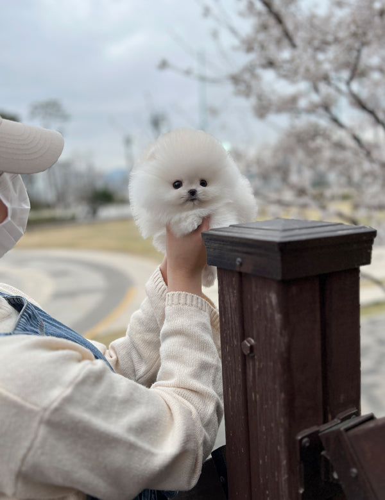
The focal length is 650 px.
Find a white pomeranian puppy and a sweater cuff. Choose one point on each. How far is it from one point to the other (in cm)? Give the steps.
White pomeranian puppy: at (188, 188), depth ~ 99.4 cm
Sweater cuff: at (192, 303), depth ~ 92.1 cm
Gap in the image plane ~ 16.9 cm
Depth gap = 99.4 - 92.1 = 7.3 cm
Straight-line distance = sqrt(gap in the image plane**2 + depth gap**2) = sqrt(16.9**2 + 7.3**2) = 18.4 cm
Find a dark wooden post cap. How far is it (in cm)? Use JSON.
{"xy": [289, 248], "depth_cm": 75.4}
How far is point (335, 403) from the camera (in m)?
0.81
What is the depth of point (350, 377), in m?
0.82
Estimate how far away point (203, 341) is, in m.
0.90
